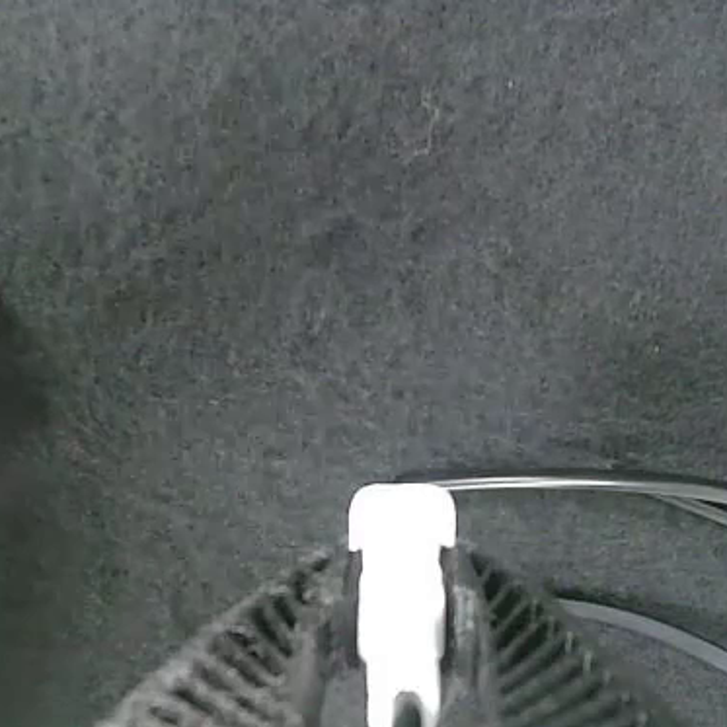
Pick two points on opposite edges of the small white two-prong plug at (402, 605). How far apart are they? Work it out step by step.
Real size ≈ 3.1 cm
Edges: (402, 484), (402, 692)
Apparent size = 692 - 484 = 208 px
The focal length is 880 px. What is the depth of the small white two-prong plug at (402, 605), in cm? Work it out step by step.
Distance from the camera = focal length * real size / apparent size = 880 * 3.1 / 208 = 13.1 cm
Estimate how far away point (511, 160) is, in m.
0.174
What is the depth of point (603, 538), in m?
0.196
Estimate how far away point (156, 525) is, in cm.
19.9
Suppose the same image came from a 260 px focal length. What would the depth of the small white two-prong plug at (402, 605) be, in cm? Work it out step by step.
Distance from the camera = focal length * real size / apparent size = 260 * 3.1 / 208 = 3.9 cm
